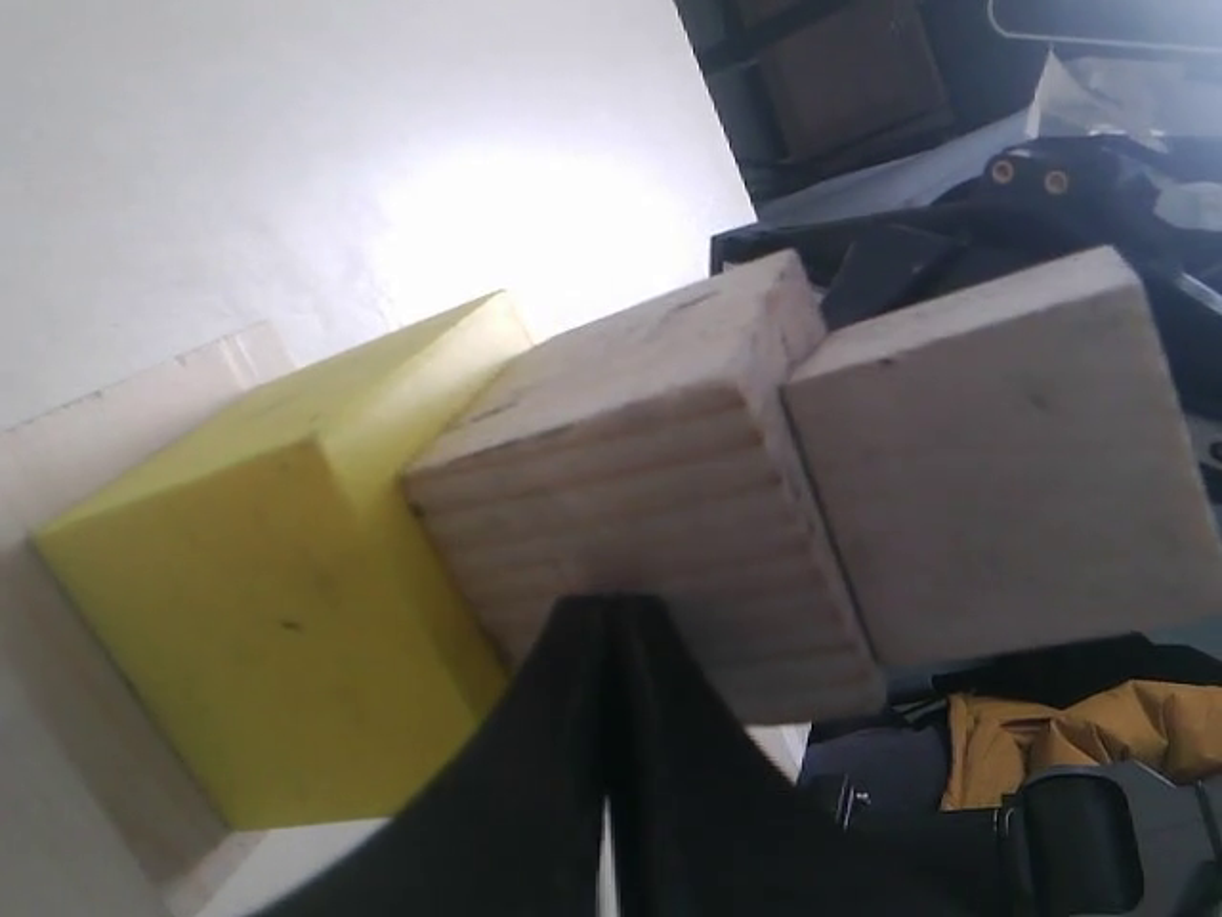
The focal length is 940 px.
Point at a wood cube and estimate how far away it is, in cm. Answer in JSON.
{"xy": [625, 463], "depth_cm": 10.7}
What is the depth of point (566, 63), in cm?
58.6
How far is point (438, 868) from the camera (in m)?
0.062
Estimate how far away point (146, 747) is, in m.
0.151
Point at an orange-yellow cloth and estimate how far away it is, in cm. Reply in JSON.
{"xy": [1156, 725], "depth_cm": 136.3}
